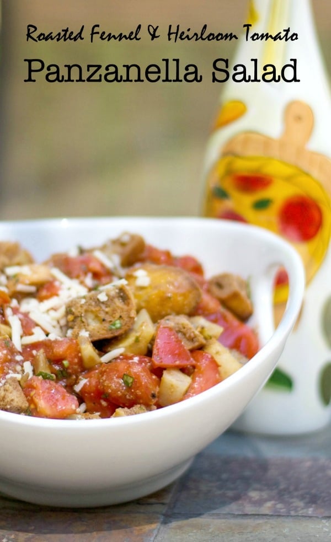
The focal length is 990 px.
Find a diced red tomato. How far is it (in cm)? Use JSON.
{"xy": [120, 384], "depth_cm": 43.6}
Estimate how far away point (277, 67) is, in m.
0.558
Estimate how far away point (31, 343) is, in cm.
46.5
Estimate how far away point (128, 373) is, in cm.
43.7
